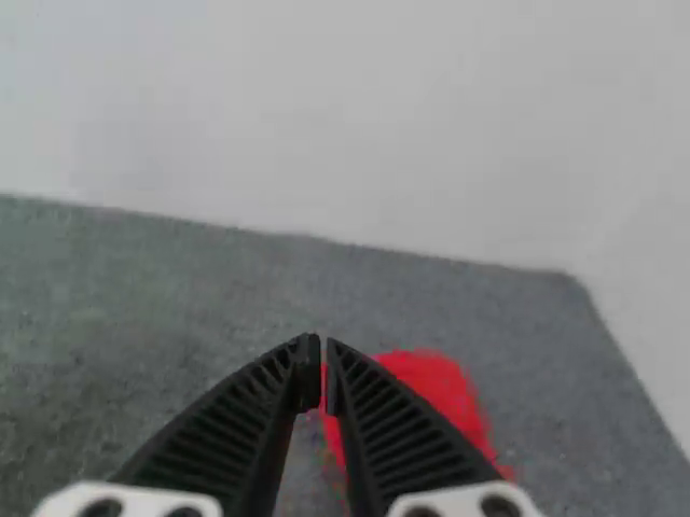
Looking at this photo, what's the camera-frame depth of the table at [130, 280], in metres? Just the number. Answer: 0.510
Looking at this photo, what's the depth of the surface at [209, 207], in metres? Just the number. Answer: 0.578
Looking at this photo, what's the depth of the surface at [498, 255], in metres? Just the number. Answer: 0.678
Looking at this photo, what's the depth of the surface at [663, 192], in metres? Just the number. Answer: 0.575
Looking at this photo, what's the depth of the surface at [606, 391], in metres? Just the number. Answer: 0.552
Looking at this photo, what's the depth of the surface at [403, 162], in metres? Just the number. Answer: 0.561
